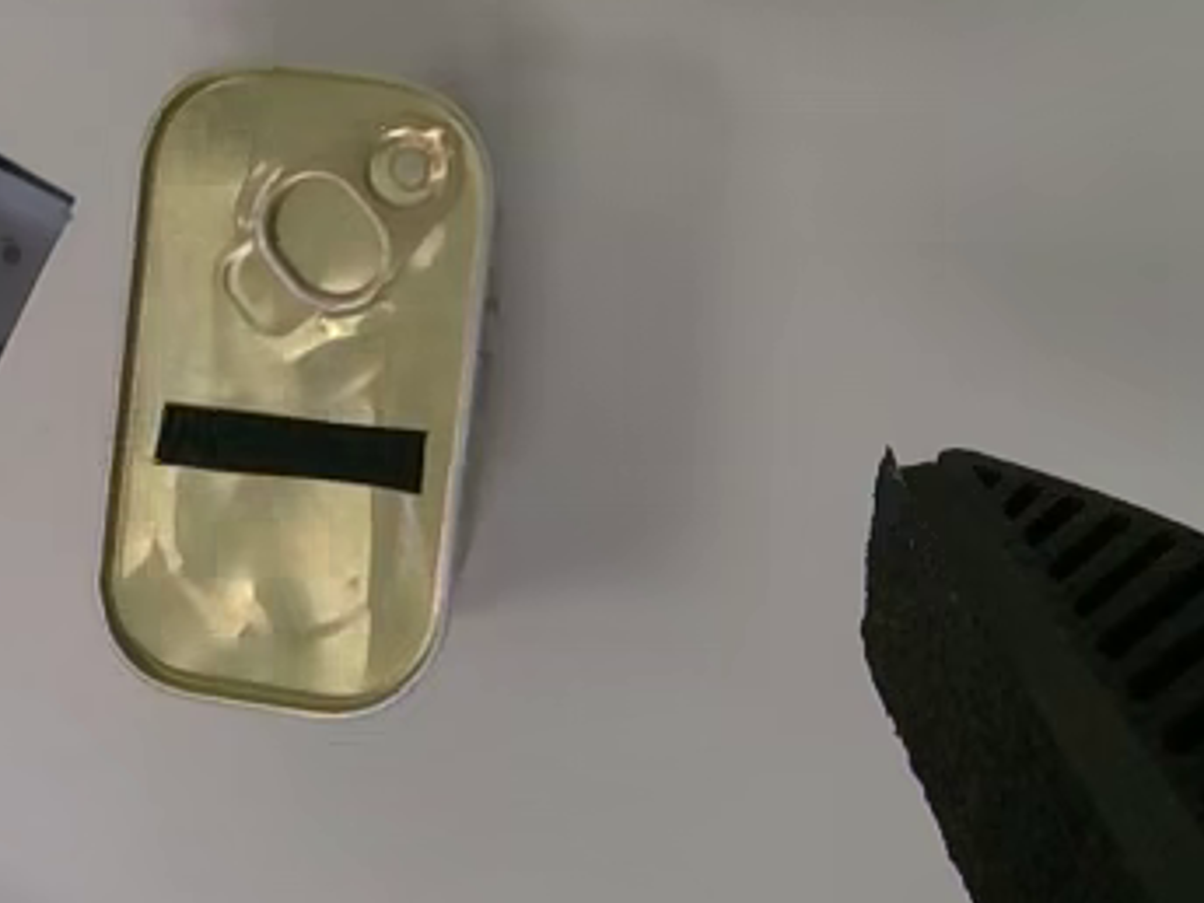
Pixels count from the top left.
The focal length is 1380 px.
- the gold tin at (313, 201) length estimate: 3.9 in
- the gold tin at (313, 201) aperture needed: 2.2 in
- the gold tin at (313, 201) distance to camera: 8.5 in
